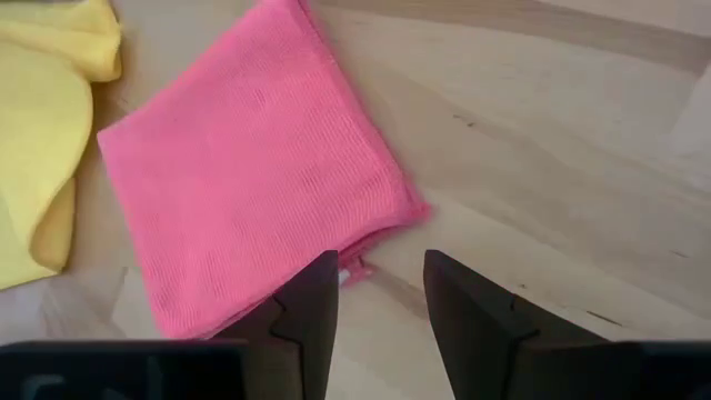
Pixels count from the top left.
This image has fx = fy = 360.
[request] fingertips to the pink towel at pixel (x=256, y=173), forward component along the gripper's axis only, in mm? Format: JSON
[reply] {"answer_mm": 92}
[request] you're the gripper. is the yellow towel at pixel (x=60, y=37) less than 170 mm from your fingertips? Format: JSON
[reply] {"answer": false}
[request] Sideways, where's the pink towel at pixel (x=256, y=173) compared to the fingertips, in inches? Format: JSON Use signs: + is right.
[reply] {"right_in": -2.5}
